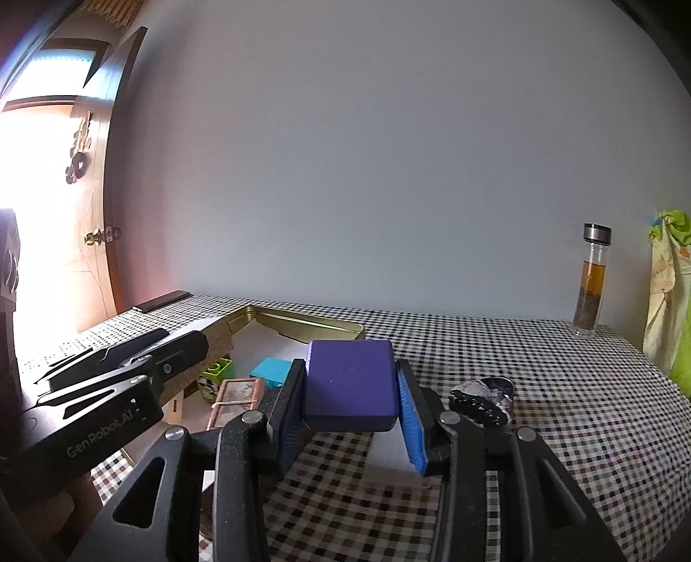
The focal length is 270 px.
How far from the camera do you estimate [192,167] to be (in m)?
0.573

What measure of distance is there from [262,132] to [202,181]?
21.7cm

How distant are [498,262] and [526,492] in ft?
1.588

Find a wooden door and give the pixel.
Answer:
[65, 242]

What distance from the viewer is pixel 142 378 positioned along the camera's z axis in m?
0.074

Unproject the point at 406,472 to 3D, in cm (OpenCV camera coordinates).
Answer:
(4.0, 12.1, 15.1)

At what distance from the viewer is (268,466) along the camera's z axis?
0.204ft

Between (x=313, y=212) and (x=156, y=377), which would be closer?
(x=156, y=377)

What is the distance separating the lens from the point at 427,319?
0.475m

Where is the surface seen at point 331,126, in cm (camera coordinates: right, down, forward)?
(-3.7, -34.4, 45.7)

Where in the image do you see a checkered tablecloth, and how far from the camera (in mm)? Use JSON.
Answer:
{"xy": [540, 389], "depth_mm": 246}

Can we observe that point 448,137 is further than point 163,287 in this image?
No

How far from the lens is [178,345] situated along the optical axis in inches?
4.73

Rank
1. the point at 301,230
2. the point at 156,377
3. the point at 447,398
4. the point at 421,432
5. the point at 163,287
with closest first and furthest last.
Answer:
1. the point at 421,432
2. the point at 156,377
3. the point at 447,398
4. the point at 301,230
5. the point at 163,287

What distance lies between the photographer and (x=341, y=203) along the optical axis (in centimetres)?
50.0

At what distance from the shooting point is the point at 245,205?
1.834 feet

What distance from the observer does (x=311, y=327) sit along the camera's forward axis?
36.0 cm

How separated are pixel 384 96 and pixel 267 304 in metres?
0.502

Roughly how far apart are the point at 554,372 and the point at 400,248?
1.138ft

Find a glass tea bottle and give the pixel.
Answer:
[593, 281]
